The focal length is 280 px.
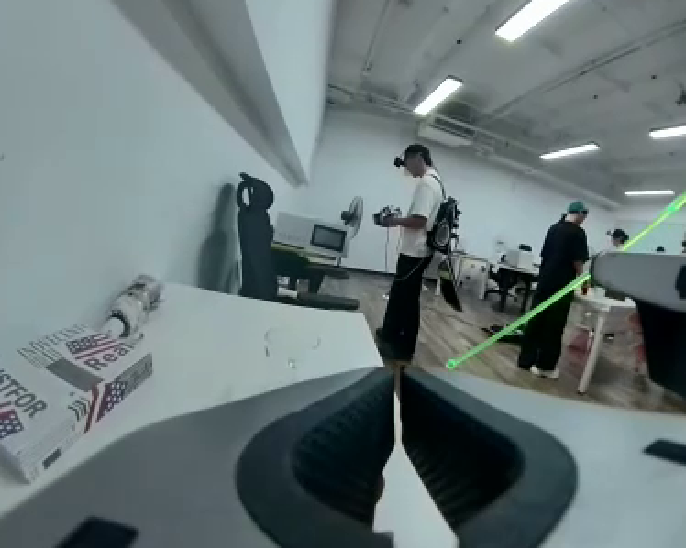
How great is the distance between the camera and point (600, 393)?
1662 millimetres

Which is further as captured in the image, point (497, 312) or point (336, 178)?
point (336, 178)

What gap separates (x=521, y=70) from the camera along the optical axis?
2.491 metres

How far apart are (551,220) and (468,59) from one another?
4.005 meters

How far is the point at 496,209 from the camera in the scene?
4.841 m

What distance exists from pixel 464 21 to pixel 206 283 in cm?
331.0

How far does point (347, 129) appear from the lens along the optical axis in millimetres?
4571

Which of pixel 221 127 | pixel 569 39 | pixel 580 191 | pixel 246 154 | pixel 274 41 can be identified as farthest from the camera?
pixel 580 191

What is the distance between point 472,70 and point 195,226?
12.599 ft

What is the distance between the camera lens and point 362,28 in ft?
7.773

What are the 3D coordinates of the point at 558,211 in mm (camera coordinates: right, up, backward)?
(4606, 1223, -4736)

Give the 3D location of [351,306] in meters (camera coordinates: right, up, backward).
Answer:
(0.031, -0.132, -1.109)

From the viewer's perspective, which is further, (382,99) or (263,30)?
(382,99)

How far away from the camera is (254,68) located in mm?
776

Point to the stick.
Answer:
(529, 316)

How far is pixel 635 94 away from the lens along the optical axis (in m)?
2.000

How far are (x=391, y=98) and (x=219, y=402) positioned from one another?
498.8 cm

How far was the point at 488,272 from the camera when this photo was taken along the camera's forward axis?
4650mm
